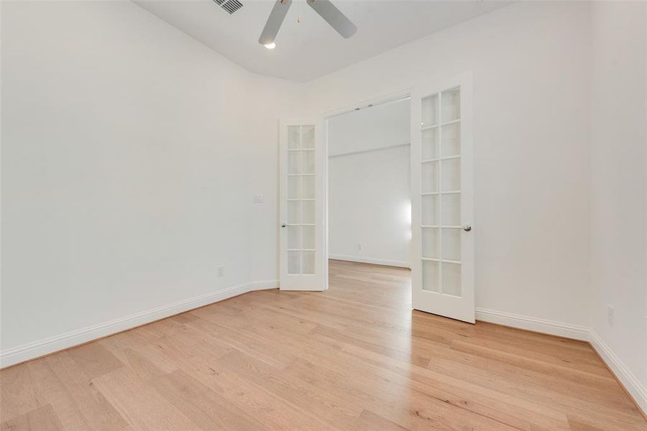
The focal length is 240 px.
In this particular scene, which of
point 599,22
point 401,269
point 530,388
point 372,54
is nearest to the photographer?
point 530,388

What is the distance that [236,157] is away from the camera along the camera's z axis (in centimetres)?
303

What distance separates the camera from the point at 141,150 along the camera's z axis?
2201mm

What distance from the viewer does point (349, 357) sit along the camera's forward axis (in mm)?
1675

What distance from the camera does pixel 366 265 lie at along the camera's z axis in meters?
4.91

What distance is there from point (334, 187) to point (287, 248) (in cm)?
268

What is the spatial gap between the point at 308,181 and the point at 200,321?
2.04 m

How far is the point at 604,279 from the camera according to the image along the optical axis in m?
1.66

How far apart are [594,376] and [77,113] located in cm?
401

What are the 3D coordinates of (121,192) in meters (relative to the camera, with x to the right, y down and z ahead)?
(-1.75, -0.20, 2.07)

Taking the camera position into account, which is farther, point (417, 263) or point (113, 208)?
point (417, 263)

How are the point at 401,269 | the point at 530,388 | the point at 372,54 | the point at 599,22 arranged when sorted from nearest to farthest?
1. the point at 530,388
2. the point at 599,22
3. the point at 372,54
4. the point at 401,269

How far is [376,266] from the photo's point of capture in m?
4.75

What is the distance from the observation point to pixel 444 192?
93.9 inches

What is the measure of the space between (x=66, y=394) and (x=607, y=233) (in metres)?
3.50

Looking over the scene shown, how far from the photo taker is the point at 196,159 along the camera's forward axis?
262 centimetres

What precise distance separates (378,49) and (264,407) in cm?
341

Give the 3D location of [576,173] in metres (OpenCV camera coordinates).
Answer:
(2.03, -0.34, 1.94)

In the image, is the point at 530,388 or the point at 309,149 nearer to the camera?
the point at 530,388

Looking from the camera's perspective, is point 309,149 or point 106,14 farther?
point 309,149

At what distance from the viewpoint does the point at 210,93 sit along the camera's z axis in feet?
9.04

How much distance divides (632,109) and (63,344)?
13.3 ft

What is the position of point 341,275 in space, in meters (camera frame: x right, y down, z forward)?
(0.30, 1.01, 4.05)
